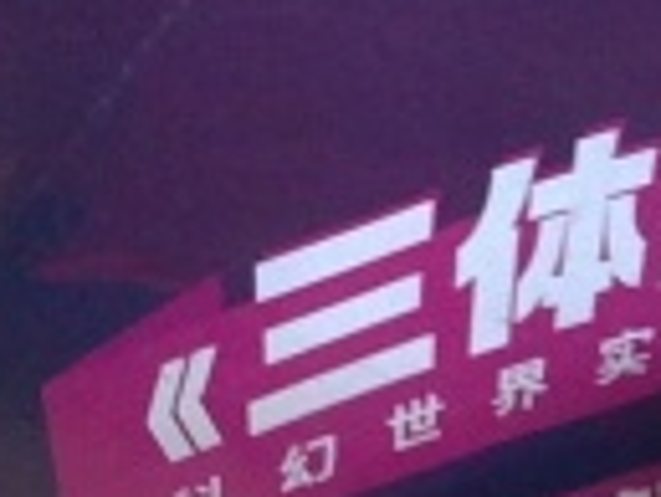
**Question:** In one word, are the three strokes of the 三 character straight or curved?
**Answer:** Straight

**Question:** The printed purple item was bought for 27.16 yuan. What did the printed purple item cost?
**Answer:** 27.16 yuan

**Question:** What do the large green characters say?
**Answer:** The large characters are white, not green, and they read 三体.

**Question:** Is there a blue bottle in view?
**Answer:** No, there is no blue bottle in view.

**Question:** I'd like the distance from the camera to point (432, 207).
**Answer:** ~3.2 inches.

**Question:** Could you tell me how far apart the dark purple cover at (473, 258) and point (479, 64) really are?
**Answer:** ~0.8 inches.

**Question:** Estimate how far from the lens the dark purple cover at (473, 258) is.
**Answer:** ~3.7 inches.

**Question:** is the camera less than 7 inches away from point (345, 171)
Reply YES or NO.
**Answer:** YES.

